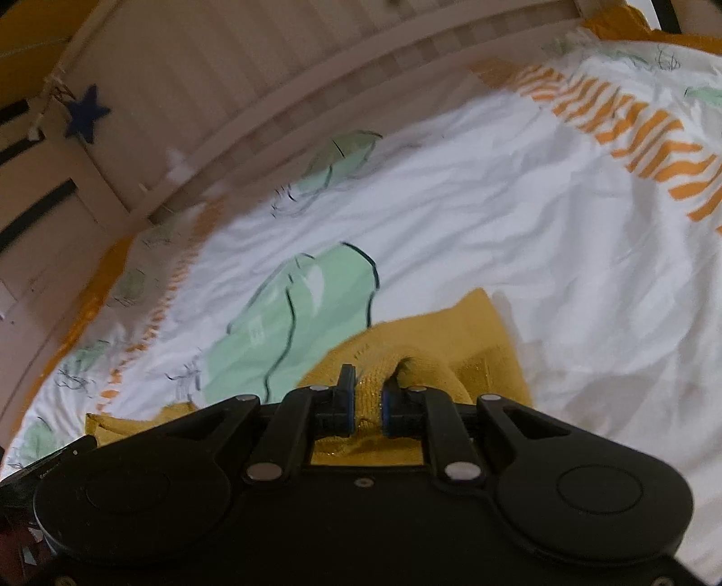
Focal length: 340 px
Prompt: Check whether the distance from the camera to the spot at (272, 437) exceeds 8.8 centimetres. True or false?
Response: False

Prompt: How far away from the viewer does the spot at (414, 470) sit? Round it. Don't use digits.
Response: Six centimetres

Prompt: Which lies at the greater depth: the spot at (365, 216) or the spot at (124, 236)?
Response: The spot at (124, 236)

